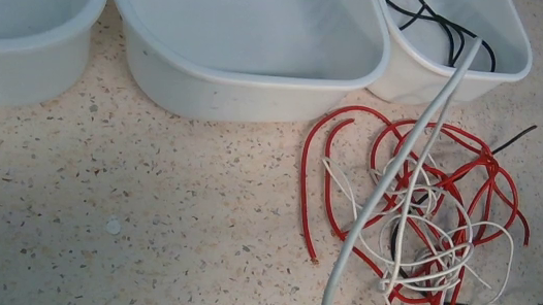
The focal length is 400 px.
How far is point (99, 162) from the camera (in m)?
0.218
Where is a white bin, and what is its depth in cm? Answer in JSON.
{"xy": [234, 40], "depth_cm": 28.4}
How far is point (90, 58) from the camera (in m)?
0.235
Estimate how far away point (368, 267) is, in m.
0.273
